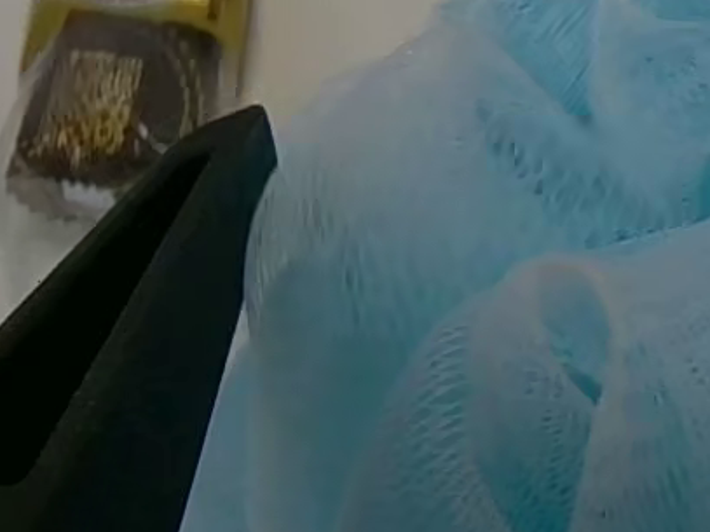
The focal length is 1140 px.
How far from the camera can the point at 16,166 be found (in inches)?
9.75

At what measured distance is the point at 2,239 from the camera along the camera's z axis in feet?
0.88

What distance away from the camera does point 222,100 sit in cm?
25.9

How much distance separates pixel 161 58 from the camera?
0.820ft

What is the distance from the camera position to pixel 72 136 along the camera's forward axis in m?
0.24

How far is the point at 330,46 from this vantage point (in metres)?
0.28

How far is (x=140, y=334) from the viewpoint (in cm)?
9.8

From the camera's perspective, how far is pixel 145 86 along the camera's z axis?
246 mm
